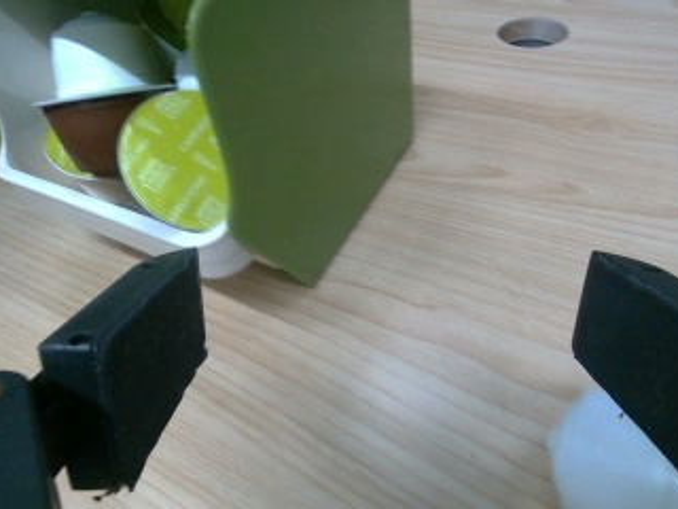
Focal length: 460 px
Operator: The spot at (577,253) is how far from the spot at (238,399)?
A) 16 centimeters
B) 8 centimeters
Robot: A)
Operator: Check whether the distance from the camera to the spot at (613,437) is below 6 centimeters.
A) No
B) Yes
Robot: A)
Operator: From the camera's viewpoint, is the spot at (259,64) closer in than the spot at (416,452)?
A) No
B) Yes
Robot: B)
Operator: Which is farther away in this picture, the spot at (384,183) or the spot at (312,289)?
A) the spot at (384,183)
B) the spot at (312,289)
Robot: A)
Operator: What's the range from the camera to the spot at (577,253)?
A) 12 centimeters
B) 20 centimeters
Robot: B)
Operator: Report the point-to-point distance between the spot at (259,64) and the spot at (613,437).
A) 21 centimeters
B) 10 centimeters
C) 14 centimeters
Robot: C)
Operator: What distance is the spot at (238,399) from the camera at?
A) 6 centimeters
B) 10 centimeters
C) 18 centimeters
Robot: C)
